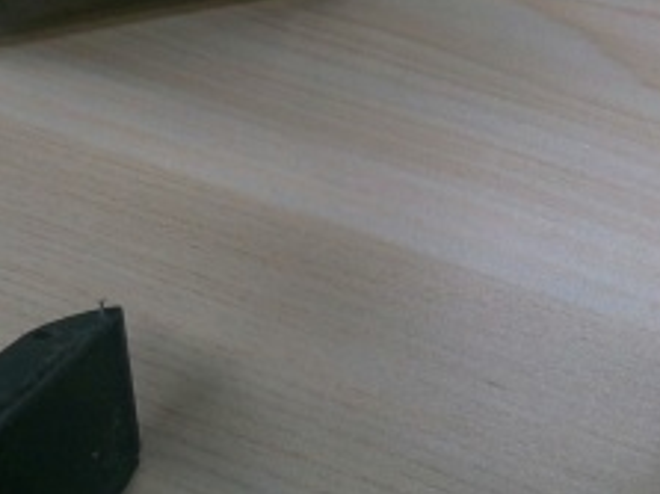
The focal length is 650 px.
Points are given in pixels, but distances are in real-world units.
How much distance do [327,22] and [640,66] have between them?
0.218 feet

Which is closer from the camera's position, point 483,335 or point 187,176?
point 483,335

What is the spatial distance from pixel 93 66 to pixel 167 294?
5.8 cm

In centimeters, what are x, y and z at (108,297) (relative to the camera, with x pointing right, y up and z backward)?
(-3.7, -0.9, -11.3)

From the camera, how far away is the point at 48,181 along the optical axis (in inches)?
4.97

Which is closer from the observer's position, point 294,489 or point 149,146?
point 294,489

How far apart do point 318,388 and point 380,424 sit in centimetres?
1.1

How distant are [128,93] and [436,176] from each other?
0.213 ft

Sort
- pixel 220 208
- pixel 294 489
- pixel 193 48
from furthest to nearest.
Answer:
pixel 193 48 > pixel 220 208 > pixel 294 489

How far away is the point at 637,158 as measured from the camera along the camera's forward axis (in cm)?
11.8

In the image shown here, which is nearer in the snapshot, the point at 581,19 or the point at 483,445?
the point at 483,445

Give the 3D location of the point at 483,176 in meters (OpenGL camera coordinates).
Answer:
(0.029, 0.013, -0.119)

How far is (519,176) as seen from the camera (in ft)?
0.388

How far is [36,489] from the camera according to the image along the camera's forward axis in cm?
6.4

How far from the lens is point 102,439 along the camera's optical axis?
76 millimetres

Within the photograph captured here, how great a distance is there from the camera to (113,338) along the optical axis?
0.257ft

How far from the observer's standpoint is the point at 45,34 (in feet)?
0.481

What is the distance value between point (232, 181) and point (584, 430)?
0.075m

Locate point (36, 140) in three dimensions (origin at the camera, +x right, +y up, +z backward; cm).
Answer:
(-5.7, 2.1, -13.2)

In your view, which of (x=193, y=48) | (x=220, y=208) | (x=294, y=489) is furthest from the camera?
(x=193, y=48)

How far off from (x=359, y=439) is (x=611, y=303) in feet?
0.156

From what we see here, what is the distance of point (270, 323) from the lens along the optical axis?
0.108m

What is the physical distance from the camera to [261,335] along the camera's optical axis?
0.350ft
